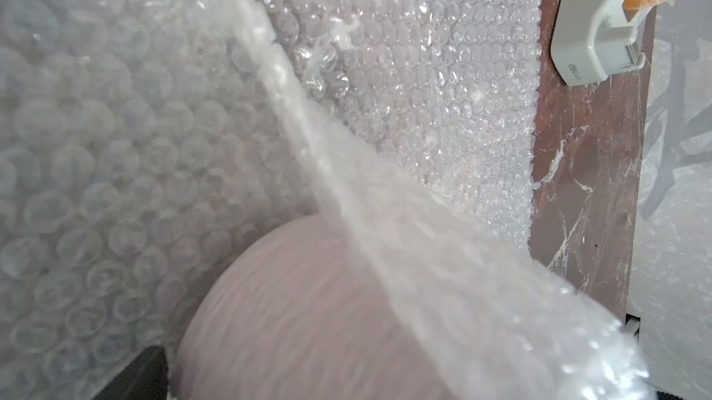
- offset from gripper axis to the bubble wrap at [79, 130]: 5.9 centimetres to the left, then 5.7 centimetres up
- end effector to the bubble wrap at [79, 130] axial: 2.1 centimetres
